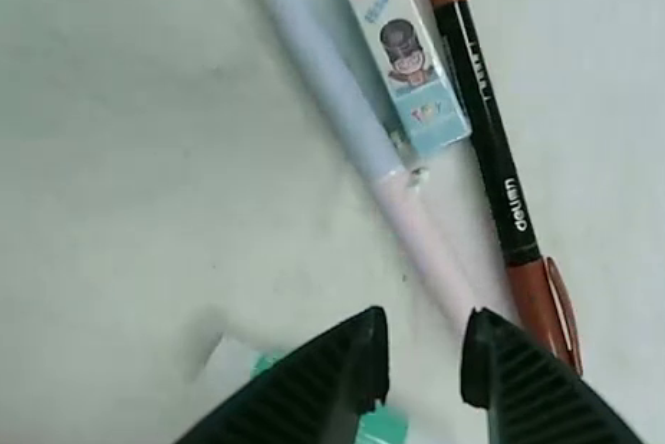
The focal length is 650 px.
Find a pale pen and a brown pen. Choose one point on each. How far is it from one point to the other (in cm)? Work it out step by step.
Pale pen: at (346, 125), depth ≈ 18.5 cm
Brown pen: at (491, 131), depth ≈ 18.4 cm
Gap in the image plane ≈ 4.1 cm
Depth gap = 18.5 - 18.4 = 0.1 cm
Total distance = √(gap in the image plane² + depth gap²) = √(4.1² + 0.1²) = 4.1 cm
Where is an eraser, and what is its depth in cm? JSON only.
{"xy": [398, 38], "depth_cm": 18.0}
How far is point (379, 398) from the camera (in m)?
0.131
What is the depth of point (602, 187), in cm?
19.5
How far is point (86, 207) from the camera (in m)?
0.191
